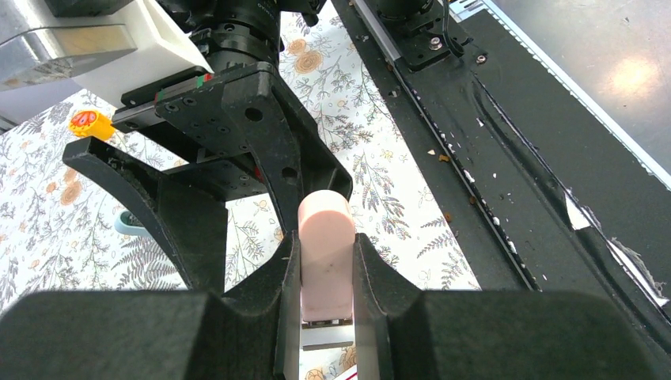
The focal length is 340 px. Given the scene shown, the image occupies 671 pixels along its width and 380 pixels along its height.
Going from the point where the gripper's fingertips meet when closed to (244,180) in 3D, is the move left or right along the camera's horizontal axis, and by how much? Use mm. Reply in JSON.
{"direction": "left", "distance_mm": 56}

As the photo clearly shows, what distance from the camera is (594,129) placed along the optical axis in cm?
28.9

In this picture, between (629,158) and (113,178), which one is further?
(629,158)

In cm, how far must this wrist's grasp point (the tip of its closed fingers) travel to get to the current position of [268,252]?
21.6

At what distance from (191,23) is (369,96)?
0.231 meters

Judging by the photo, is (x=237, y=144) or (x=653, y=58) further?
(x=653, y=58)

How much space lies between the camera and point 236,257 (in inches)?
14.17

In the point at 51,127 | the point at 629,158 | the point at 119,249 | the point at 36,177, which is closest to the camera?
the point at 629,158

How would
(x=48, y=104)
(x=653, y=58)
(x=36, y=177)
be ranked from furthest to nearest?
1. (x=48, y=104)
2. (x=36, y=177)
3. (x=653, y=58)

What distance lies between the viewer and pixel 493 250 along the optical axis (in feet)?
0.924

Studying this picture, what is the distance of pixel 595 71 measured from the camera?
0.312 meters

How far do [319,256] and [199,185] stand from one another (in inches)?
5.36

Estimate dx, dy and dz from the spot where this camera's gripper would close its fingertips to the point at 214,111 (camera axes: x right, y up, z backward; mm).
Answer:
(-53, 56, -5)

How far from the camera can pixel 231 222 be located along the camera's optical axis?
381mm

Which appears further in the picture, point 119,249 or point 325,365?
point 119,249

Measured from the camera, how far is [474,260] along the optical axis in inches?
11.17

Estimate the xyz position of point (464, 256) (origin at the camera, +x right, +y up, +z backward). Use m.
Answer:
(0.107, -0.052, -0.285)

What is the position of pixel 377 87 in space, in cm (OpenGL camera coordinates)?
(4.8, 12.4, -39.9)

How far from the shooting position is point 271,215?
36.8 centimetres

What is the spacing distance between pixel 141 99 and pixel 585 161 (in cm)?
32.4

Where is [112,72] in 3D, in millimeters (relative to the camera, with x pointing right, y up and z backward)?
(-97, 52, -146)

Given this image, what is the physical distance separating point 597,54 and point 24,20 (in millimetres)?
411

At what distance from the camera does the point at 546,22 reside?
353 mm

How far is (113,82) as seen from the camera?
151 millimetres

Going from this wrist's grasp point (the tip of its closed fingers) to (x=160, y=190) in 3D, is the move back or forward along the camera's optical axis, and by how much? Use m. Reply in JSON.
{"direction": "forward", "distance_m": 0.041}

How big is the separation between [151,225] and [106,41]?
10.2cm

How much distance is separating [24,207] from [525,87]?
717 mm
